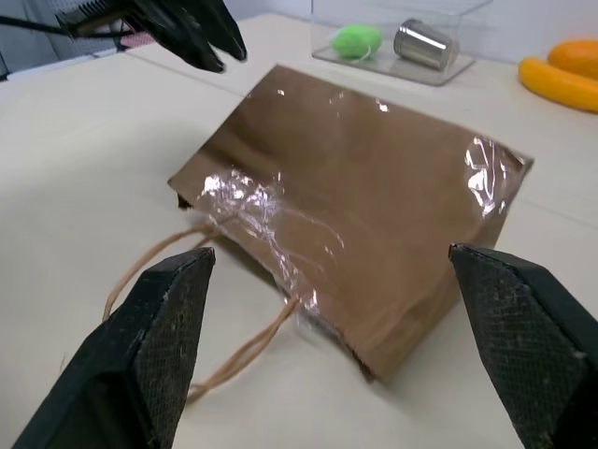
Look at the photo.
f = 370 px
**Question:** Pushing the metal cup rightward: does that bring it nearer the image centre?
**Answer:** no

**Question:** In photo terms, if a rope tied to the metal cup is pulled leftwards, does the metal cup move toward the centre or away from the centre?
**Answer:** toward the centre

